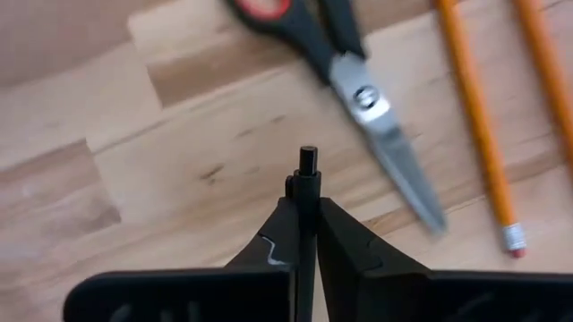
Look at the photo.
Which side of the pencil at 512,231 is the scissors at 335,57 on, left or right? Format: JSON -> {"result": "left"}
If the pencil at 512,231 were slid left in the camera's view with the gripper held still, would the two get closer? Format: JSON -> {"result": "yes"}
